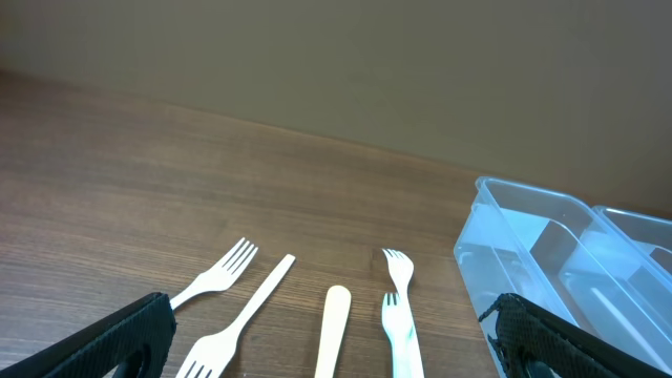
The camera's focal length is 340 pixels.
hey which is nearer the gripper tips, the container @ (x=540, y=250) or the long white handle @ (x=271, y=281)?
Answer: The long white handle.
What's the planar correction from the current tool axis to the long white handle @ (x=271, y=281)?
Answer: 6.0 cm left, then 14.1 cm down.
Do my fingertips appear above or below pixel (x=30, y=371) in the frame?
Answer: Above.
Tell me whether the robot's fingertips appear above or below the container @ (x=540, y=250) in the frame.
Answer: Below.
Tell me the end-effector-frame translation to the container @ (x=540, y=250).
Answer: 25.0 cm right, then 17.7 cm down, then 27.0 cm forward.
